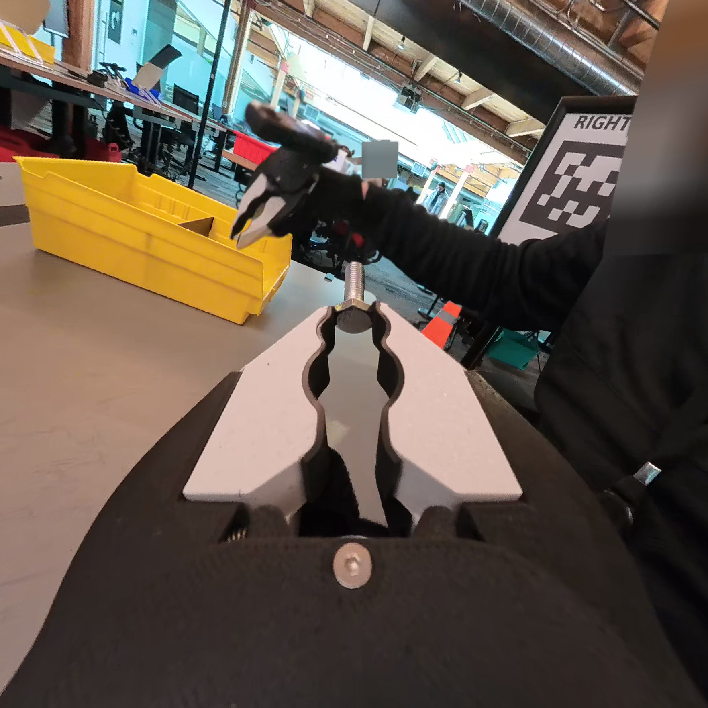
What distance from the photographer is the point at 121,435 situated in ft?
0.83

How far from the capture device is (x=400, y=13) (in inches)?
126.49

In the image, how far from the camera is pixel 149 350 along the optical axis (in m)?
0.34

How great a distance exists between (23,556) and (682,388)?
0.44 meters

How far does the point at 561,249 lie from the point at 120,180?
2.187 ft

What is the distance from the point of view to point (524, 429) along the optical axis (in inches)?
3.02

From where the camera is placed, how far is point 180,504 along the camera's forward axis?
2.47 inches

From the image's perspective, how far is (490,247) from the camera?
1.614 feet

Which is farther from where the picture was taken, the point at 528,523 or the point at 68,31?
the point at 68,31

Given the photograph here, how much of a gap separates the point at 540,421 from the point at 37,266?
60.7cm

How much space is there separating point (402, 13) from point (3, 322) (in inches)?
183.57

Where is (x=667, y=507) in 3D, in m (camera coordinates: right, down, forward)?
(0.215, 0.104, 0.227)

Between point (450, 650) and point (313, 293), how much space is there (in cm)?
65.4

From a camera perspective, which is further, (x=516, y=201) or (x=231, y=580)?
(x=516, y=201)

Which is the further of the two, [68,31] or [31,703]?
[68,31]

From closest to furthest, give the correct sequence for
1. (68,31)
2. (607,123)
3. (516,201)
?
(607,123) < (516,201) < (68,31)

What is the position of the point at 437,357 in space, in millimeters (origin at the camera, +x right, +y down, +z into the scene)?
(26, 0, 100)

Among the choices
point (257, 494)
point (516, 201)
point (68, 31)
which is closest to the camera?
point (257, 494)

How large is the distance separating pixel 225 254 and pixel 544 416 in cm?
41.4

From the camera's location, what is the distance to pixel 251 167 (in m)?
1.62

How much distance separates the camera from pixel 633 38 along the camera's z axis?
9.971 ft

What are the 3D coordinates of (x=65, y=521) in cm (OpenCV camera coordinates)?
(-17.0, 9.8, 19.6)

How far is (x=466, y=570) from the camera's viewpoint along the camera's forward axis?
5.0 cm
